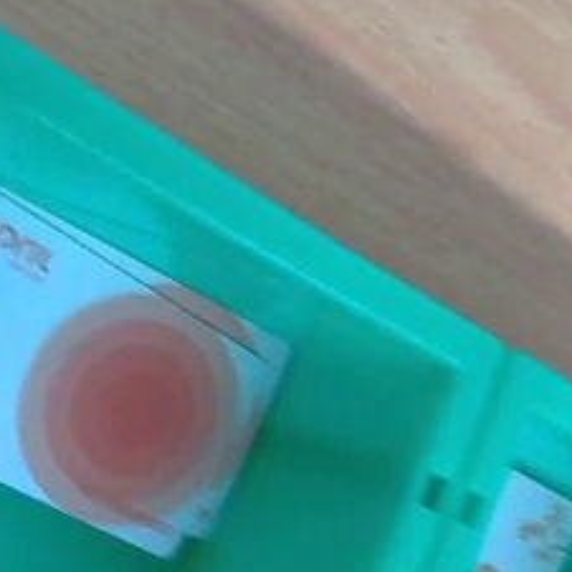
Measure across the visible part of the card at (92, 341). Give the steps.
Real size ≈ 5.9 cm
Endpoints: (23, 489), (132, 258)
Apparent size = sqrt((132 - 23)^2 + (489 - 258)^2) = 255 px
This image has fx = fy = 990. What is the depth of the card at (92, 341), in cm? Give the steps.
Depth = focal length * real size / apparent size = 990 * 5.9 / 255 = 22.9 cm
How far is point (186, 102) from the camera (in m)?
0.252
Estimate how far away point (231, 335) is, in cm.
24.9
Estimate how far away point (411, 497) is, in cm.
19.9
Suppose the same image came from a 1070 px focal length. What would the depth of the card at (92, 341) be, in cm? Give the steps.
Depth = focal length * real size / apparent size = 1070 * 5.9 / 255 = 24.8 cm
